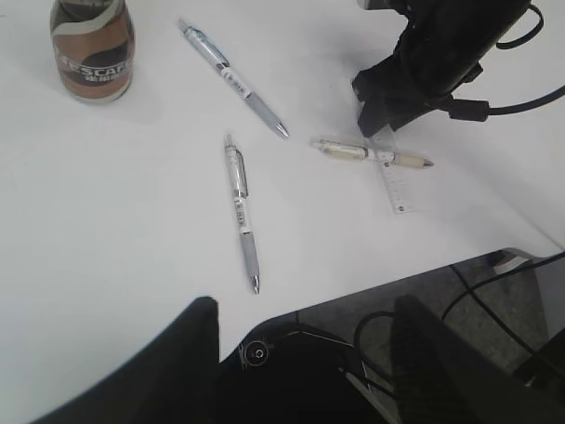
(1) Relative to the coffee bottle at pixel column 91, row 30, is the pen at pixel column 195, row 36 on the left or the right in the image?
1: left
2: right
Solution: 2
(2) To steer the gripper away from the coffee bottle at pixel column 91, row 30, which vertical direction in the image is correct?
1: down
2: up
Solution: 1
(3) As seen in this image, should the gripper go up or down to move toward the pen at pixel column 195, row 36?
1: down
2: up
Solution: 2
